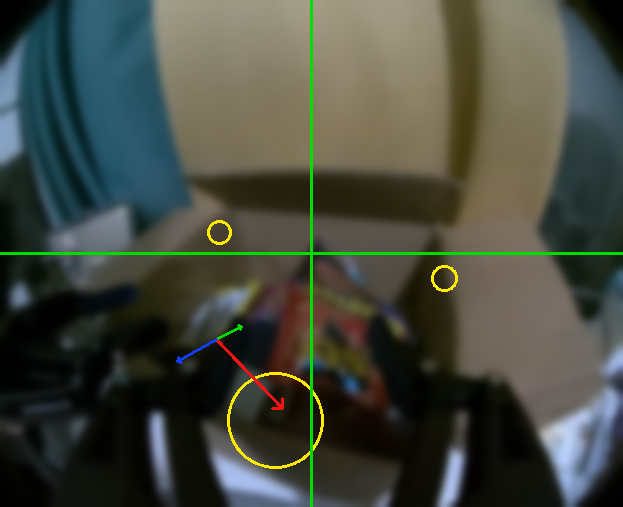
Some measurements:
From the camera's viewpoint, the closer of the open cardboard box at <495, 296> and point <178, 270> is the open cardboard box at <495, 296>.
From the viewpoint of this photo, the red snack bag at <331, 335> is 13.7 centimeters away.
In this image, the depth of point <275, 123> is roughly 22.7 centimeters.
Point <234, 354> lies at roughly 9.3 centimeters from the camera.
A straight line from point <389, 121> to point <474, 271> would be 17.1 centimeters long.
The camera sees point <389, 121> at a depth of 21.5 centimeters.
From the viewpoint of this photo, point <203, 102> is 21.9 centimeters away.
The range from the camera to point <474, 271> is 16.2 centimeters.
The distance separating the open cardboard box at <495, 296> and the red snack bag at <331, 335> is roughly 12.4 centimeters.
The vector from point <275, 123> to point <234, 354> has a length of 22.7 centimeters.
